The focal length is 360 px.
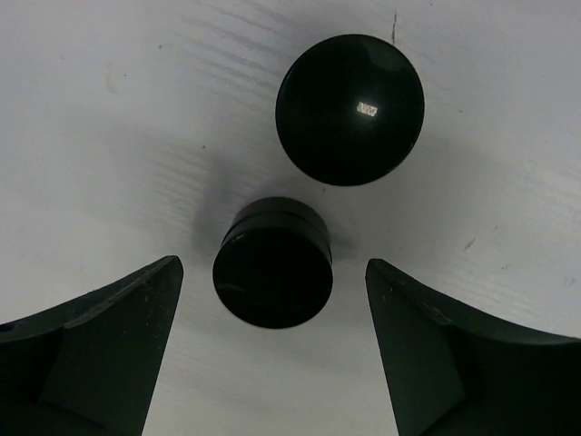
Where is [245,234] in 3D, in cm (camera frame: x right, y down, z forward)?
(-1.4, 0.4, 12.4)

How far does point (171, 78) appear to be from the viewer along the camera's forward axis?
0.134m

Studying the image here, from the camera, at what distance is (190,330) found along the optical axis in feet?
0.592

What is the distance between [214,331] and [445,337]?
12.8cm

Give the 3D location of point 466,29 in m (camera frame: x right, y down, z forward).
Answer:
(0.062, -0.067, 0.122)

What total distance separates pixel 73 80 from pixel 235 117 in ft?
0.212

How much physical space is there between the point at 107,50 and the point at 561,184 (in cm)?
18.4

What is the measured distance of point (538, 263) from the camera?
15.4 cm

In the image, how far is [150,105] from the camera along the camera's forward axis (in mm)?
138

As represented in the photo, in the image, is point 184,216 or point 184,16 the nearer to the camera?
point 184,16

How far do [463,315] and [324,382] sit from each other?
12.4cm

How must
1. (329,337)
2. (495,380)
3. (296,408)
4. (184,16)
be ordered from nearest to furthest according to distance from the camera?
1. (495,380)
2. (184,16)
3. (329,337)
4. (296,408)

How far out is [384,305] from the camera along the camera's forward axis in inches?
4.93

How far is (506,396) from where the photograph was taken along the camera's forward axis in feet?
0.191

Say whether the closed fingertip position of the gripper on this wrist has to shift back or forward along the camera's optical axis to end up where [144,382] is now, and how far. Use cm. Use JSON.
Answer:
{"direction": "back", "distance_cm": 3.6}

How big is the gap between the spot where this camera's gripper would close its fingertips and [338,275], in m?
0.033

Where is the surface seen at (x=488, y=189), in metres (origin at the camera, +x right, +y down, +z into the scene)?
(0.082, -0.014, 0.143)

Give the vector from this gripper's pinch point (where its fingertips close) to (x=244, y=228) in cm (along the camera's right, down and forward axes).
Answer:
(-0.9, -1.5, -2.3)

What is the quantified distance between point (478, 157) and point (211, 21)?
11.3cm

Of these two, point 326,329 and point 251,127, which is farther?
point 326,329

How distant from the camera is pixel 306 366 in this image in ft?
0.608

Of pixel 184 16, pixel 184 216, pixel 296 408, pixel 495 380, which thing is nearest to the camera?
pixel 495 380

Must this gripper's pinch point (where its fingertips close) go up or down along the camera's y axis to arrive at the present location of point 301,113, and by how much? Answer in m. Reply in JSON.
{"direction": "up", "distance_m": 0.050}

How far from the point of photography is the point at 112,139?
5.67 inches

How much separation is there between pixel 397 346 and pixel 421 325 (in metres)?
0.023

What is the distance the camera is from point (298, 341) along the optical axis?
7.06 inches

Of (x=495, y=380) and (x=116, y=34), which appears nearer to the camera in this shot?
(x=495, y=380)
